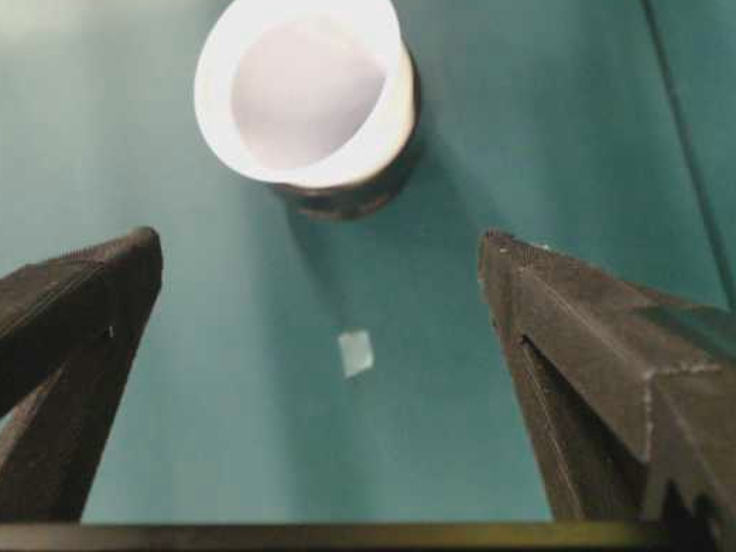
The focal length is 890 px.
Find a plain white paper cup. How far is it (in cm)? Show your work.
Location: (304, 72)
Endpoints: (195, 82), (412, 68)
Size in the image = sqrt((412 - 195)**2 + (82 - 68)**2) = 217 px
Physical size ~ 7.6 cm
Depth = focal length * physical size / size in the image = 890 * 7.6 / 217 = 31.2 cm
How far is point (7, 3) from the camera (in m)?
0.416
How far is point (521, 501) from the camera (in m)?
0.347
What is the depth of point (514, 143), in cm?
37.8
